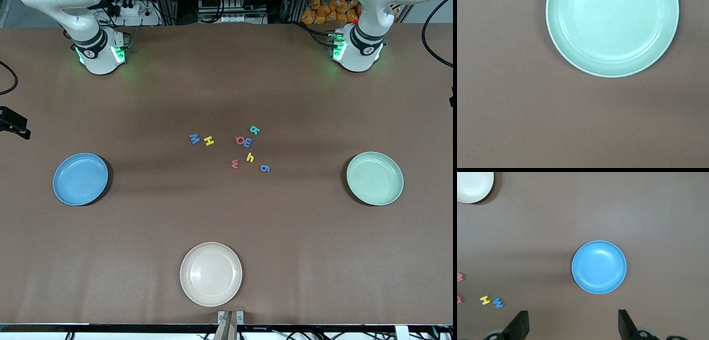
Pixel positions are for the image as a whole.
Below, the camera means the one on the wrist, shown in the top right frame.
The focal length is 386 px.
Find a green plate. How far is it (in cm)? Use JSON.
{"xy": [612, 10], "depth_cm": 59.9}
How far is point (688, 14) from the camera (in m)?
0.60
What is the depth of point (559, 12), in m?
0.60
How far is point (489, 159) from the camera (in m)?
0.67
